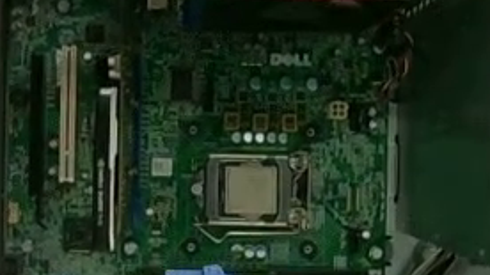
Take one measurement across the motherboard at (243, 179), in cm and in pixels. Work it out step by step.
True size ~ 24.1 cm
Opposite edges: (7, 179), (386, 179)
Apparent size = 386 - 7 = 379 px
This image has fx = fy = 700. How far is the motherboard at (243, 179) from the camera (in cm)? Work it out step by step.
Distance = focal length * true size / apparent size = 700 * 24.1 / 379 = 44.5 cm
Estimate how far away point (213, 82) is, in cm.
44.7
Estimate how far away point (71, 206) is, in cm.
44.8
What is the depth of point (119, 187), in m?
0.378
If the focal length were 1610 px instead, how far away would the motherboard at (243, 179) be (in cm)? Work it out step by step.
Distance = focal length * true size / apparent size = 1610 * 24.1 / 379 = 102.4 cm
